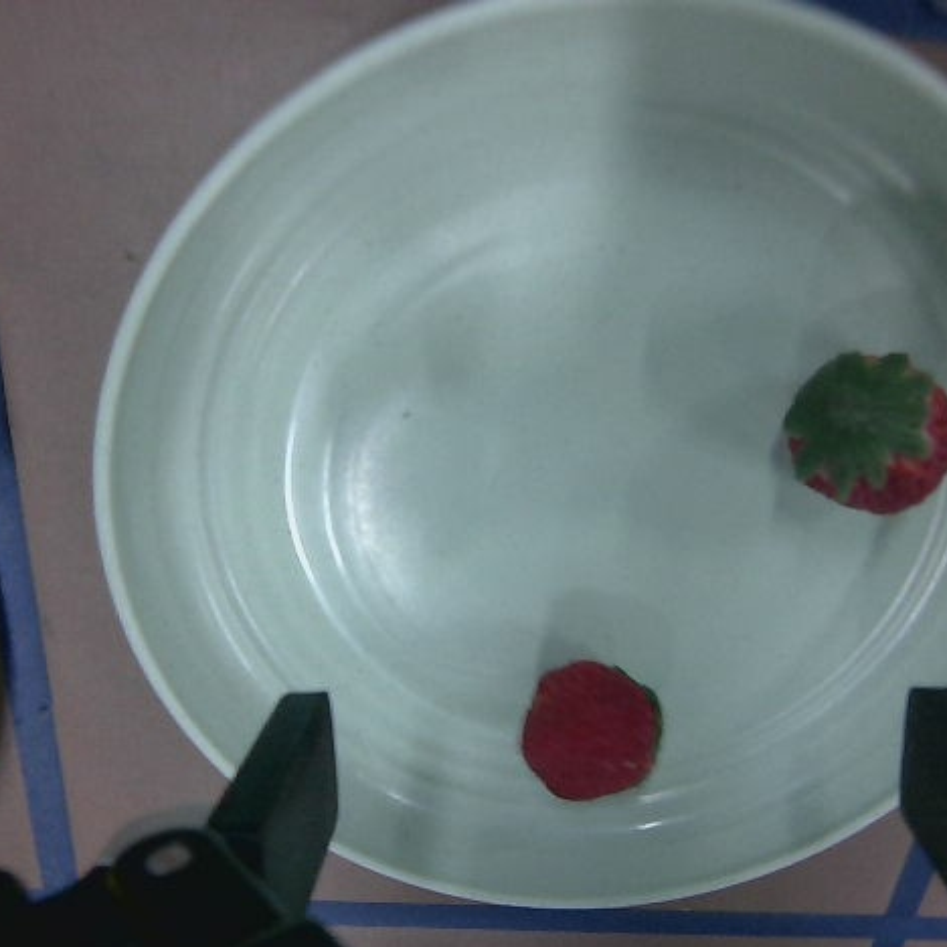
| the strawberry at (871, 425) along-axis offset from the jaw tips | 3 cm |
| lateral move to align with the plate at (466, 349) | 3 cm to the left |
| the strawberry at (871, 425) horizontal side vs hand | right |
| forward distance from the jaw tips along the gripper's axis to the plate at (466, 349) | 4 cm |
| Aim at the strawberry at (871, 425) image vertical direction | up |
